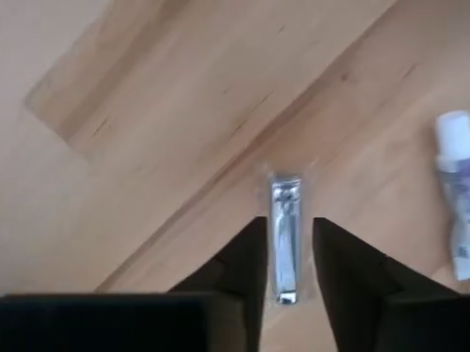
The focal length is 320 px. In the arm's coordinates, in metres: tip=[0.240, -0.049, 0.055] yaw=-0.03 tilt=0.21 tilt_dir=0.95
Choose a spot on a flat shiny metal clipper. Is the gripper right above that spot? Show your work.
Flat shiny metal clipper: pixel (286, 235)
Going straight down, the gripper lands at: (269, 195)
Offset right in the picture ~ 0.009 m
Offset up in the picture ~ -0.022 m
Picture right, in the arm's axes = (cos(yaw), sin(yaw)) = (cos(-0.03), sin(-0.03)) = (1.000, -0.030)
Picture up, in the arm's axes = (-sin(yaw), cos(yaw)) = (0.030, 1.000)
Move = offset right * picture right + offset up * picture up = 0.009 * (1.000, -0.030) + (-0.022) * (0.030, 1.000) = (0.008, -0.022) m
Goal = tip + move = (0.240, -0.049) + (0.008, -0.022) = (0.248, -0.071) m
Length of the move = sqrt(0.008**2 + (-0.022)**2) = 0.023 m
Lined up (within 0.02 m)? 0.023 >= 0.02, so no
